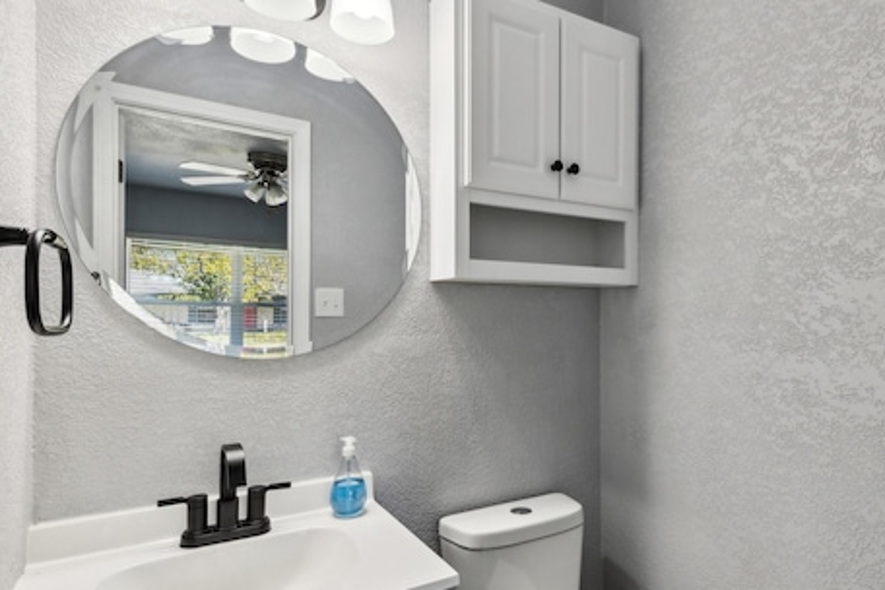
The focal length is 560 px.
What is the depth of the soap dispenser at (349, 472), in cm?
126.7
